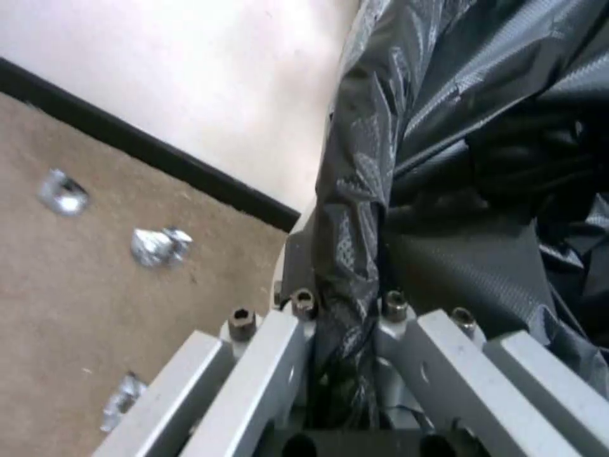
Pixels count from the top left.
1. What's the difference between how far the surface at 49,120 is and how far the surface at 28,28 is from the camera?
0.081 m
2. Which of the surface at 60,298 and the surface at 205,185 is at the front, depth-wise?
the surface at 60,298
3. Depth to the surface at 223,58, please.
0.456 m
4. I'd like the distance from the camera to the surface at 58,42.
0.461 m
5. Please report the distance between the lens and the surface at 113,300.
0.474 m
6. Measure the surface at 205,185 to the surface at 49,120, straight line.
0.273 m
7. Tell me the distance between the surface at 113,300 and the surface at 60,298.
0.066 m
